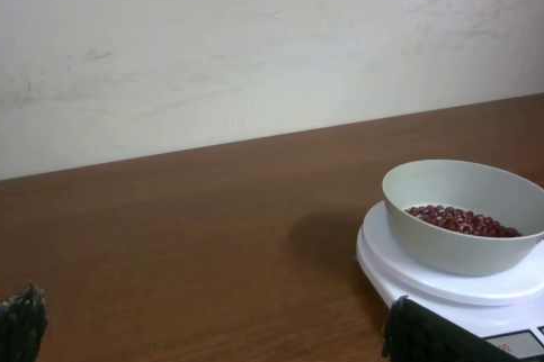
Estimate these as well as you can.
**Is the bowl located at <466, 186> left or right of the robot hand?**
right

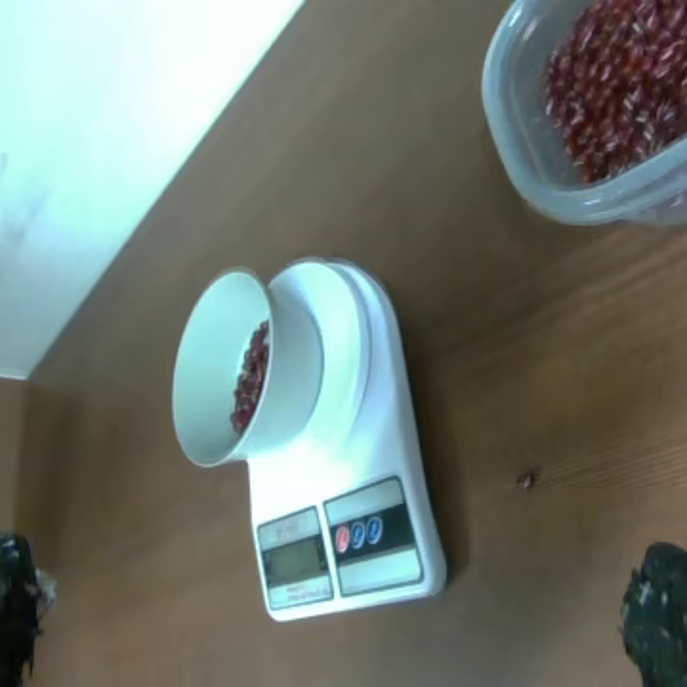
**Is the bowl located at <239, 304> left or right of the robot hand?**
left

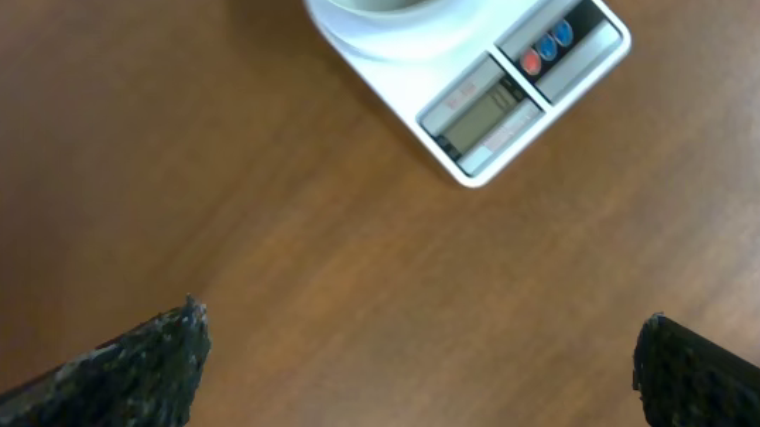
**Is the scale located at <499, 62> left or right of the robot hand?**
right

